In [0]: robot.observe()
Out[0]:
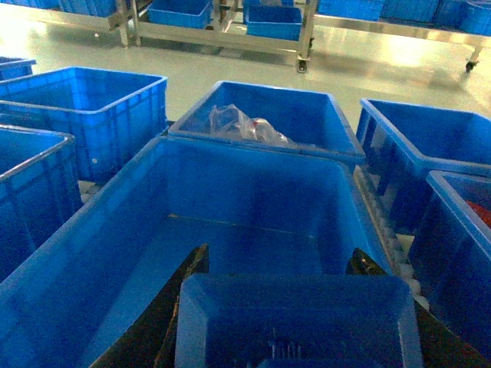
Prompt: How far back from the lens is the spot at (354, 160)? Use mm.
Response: 533mm

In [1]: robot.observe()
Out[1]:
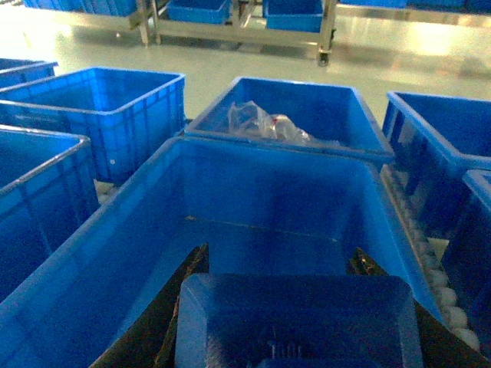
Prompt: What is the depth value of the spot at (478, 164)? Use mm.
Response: 472mm

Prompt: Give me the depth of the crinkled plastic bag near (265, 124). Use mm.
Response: 720mm

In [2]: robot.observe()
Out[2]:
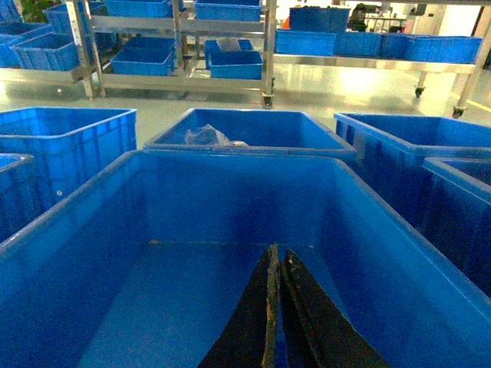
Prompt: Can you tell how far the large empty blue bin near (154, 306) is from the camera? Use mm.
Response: 393mm

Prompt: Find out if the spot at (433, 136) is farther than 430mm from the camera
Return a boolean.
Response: True

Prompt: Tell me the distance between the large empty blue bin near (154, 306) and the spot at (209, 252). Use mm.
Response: 128mm

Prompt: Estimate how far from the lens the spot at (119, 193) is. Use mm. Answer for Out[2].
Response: 404mm

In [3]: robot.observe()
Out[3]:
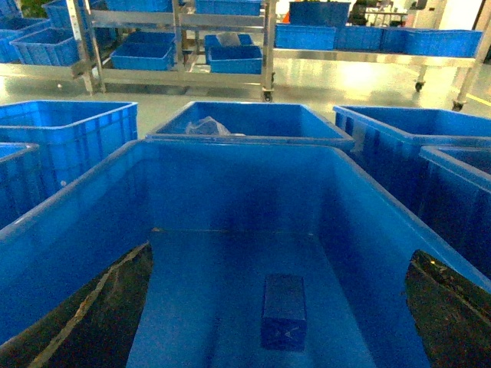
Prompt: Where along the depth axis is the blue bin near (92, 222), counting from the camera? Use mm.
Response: 331mm

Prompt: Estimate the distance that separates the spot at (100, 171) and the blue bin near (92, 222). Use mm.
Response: 60mm

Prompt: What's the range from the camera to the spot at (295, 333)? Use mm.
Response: 308mm

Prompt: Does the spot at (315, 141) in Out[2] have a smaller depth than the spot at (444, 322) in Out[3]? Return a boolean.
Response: False

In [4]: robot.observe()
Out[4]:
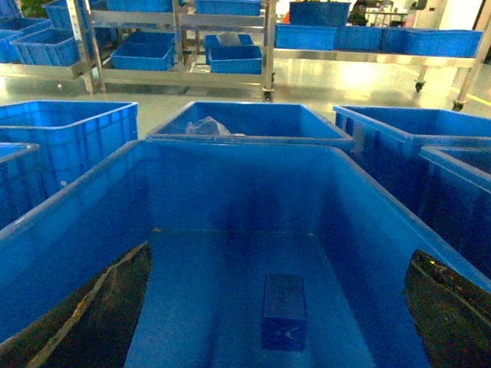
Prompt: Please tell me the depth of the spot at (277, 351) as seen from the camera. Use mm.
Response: 326mm

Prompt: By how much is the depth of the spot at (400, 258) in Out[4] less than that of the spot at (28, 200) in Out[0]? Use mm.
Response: 153mm

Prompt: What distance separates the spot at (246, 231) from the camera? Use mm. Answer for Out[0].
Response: 574mm

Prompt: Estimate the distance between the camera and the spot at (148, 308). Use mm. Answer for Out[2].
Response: 388mm

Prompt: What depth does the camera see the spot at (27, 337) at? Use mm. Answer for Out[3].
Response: 61mm

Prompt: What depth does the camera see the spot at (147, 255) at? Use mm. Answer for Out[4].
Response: 97mm

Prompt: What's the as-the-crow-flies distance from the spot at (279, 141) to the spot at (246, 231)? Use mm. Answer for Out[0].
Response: 350mm

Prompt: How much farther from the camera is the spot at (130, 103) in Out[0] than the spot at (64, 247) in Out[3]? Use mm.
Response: 463mm

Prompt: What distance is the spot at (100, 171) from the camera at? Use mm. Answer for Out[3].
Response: 351mm

